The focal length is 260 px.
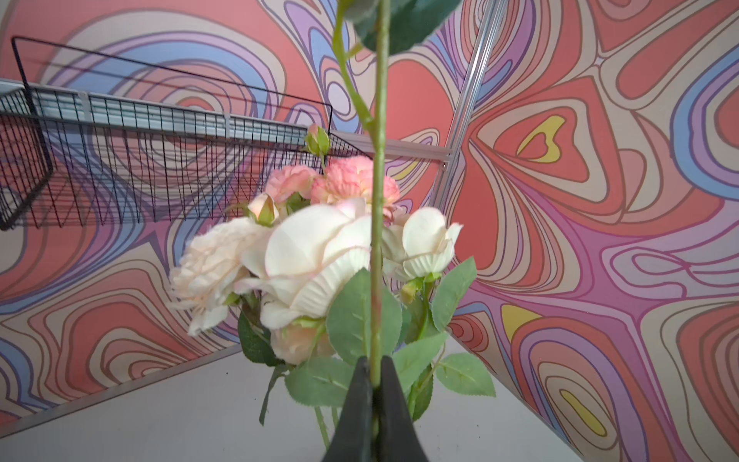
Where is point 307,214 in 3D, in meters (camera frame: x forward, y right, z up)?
(0.129, -0.032, 0.006)

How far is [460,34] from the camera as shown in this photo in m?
0.635

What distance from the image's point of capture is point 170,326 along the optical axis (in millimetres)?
505

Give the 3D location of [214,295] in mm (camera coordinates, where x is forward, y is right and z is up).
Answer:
(142, -87, -35)

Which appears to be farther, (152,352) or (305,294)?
(152,352)

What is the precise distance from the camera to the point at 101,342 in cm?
44.5

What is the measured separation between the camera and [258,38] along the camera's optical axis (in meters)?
0.418

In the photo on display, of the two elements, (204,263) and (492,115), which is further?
(492,115)

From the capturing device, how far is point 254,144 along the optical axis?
1.487 ft

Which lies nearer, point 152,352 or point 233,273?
point 233,273

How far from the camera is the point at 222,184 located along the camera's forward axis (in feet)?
1.533

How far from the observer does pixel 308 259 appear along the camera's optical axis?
0.421 feet

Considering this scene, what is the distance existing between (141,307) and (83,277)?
0.094m

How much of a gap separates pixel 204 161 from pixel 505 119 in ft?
2.193

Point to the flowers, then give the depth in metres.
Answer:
(312, 256), 0.129 metres

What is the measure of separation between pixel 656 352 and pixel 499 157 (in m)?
0.468

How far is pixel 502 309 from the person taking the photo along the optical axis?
0.691 metres

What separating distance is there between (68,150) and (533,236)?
0.840 m
